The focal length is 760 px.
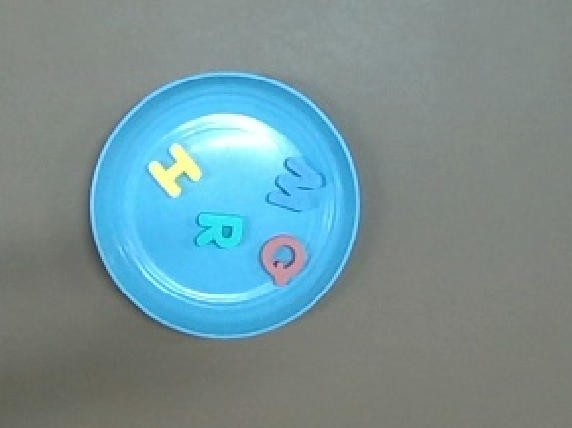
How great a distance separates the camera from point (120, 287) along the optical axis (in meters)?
0.554

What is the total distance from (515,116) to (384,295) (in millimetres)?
172

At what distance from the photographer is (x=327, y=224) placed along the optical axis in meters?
0.587

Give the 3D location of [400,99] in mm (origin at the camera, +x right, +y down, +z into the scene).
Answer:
(86, -88, 592)

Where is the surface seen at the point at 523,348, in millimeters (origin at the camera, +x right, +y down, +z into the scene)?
(191, 109, 626)

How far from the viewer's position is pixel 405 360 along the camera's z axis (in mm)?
615

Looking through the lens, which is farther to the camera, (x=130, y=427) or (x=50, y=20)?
(x=130, y=427)

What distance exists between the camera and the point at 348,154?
0.564 metres

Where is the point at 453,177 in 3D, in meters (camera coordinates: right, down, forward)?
(0.129, -0.028, 0.604)

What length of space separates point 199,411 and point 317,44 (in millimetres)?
301

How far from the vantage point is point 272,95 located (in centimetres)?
56.6

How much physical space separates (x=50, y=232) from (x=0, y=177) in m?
0.055

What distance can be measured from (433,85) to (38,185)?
1.020 feet

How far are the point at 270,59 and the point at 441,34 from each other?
13.2 centimetres

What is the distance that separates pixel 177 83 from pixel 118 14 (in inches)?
2.91

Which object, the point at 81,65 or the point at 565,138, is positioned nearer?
the point at 81,65

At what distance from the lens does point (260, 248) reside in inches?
23.03

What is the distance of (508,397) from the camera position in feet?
2.064

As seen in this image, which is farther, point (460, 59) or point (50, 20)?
point (460, 59)

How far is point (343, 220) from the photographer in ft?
1.904

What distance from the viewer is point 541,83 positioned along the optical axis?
1.980ft
